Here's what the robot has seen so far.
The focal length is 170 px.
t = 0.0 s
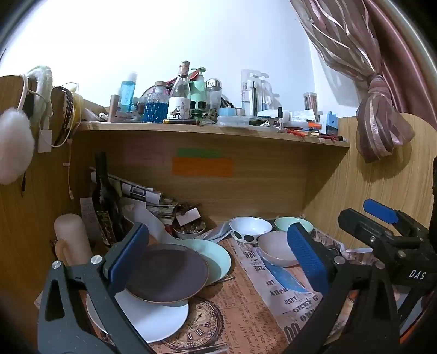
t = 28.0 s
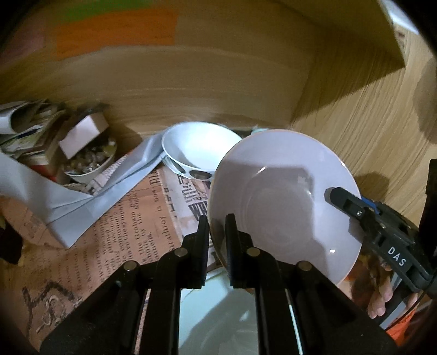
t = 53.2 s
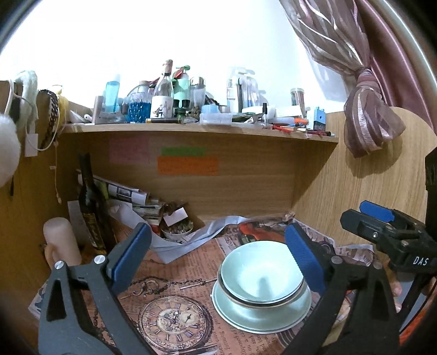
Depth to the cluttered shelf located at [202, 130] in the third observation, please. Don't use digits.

twelve inches

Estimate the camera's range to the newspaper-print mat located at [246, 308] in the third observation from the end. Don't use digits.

nine inches

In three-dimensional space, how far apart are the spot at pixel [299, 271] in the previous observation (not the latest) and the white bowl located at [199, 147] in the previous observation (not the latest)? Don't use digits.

ten inches

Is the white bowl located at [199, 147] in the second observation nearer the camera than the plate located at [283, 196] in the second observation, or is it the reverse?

the plate

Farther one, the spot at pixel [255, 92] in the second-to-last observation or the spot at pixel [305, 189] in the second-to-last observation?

the spot at pixel [255, 92] in the second-to-last observation

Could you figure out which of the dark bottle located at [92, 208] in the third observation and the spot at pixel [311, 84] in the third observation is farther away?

the spot at pixel [311, 84] in the third observation

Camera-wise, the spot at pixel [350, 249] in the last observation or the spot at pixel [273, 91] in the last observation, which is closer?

the spot at pixel [350, 249] in the last observation

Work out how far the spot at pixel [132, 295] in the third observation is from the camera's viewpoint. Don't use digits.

ten inches

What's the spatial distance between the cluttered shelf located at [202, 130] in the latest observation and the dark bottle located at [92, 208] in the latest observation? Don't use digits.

eleven inches

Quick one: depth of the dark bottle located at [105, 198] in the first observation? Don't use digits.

twelve inches

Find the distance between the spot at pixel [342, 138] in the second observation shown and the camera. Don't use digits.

ten inches

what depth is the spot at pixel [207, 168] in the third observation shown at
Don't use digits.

twenty-one inches

